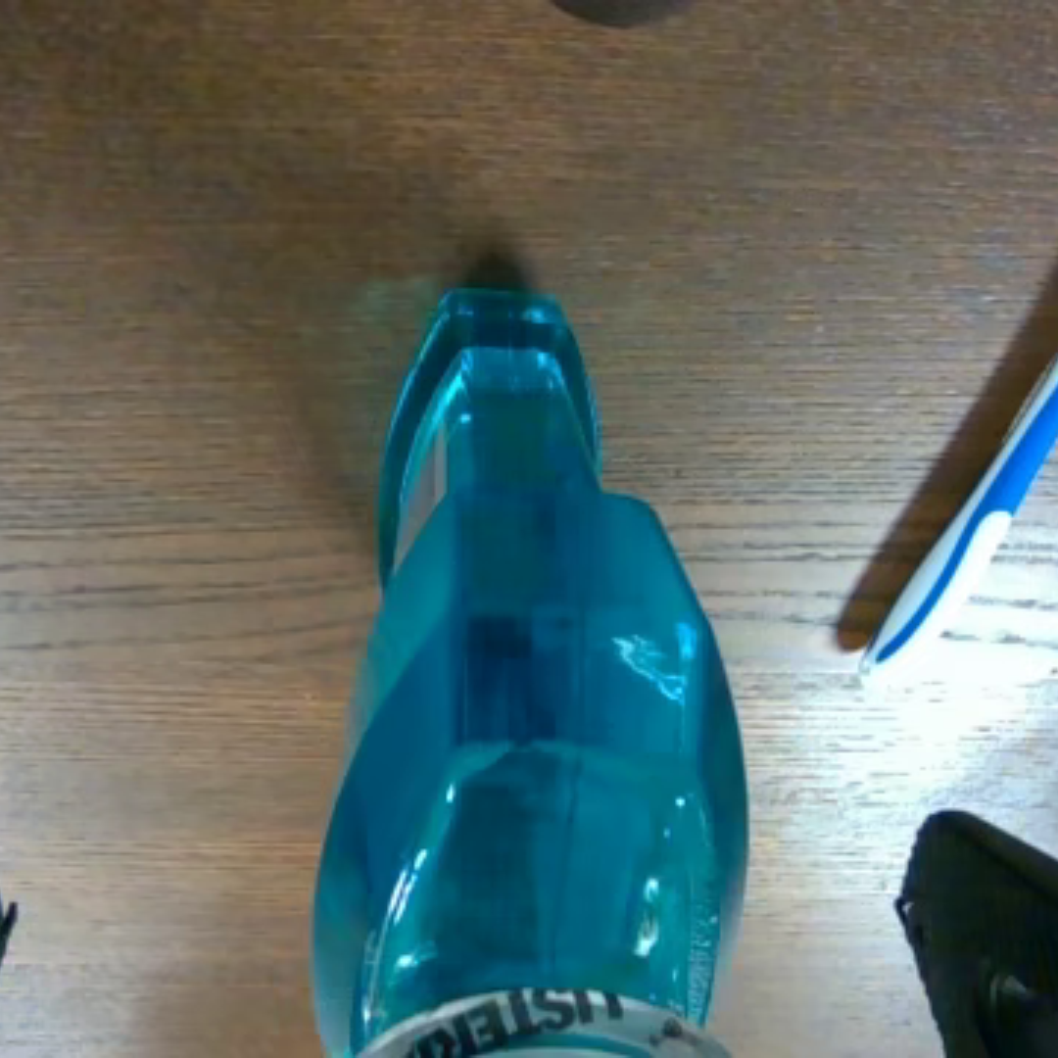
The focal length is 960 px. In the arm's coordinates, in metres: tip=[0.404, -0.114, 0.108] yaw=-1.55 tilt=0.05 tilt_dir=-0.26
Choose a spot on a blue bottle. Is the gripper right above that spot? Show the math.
Blue bottle: pixel (536, 841)
Where the gripper would land: (453, 469)
Error right in the picture ~ 0.006 m
Error up in the picture ~ 0.015 m (measured in the arm's xy plane; from this camera angle, the point appears below the landing spot)
Picture right, in the arm's axes = (cos(yaw), sin(yaw)) = (cos(-1.55), sin(-1.55)) = (0.021, -1.000)
Picture up, in the arm's axes = (-sin(yaw), cos(yaw)) = (1.000, 0.021)
Move = error right * picture right + error up * picture up = 0.006 * (0.021, -1.000) + 0.015 * (1.000, 0.021) = (0.015, -0.006) m
Goal = tip + move = (0.404, -0.114) + (0.015, -0.006) = (0.419, -0.120) m
Length of the move = sqrt(0.015**2 + (-0.006)**2) = 0.016 m
Lined up (within 0.02 m)? 0.016 < 0.02, so yes
